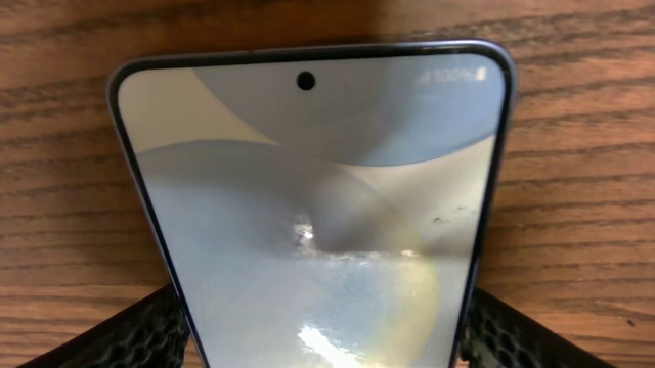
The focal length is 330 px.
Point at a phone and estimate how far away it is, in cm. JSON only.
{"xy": [314, 152], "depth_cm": 6.9}
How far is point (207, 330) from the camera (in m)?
0.093
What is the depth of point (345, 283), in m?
0.084
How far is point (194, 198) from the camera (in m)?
0.074
